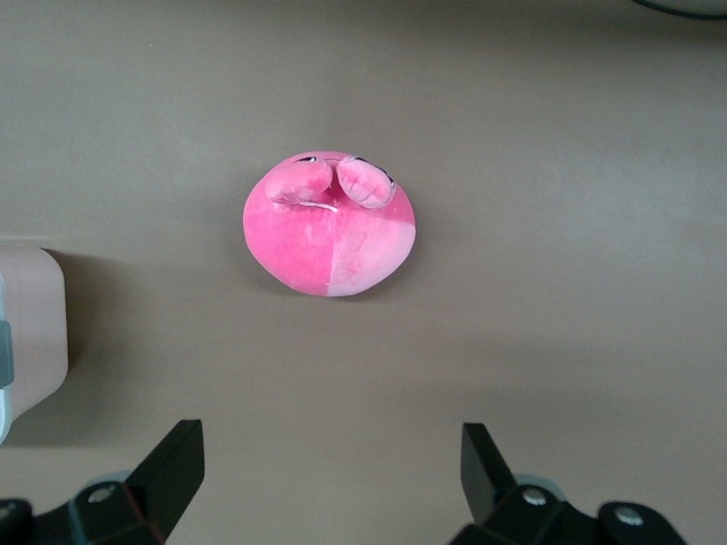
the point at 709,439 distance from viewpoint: 605mm.
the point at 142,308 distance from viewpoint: 567mm.
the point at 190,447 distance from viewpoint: 144mm.
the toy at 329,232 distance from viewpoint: 428mm.
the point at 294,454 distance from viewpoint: 592mm.
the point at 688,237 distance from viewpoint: 574mm.
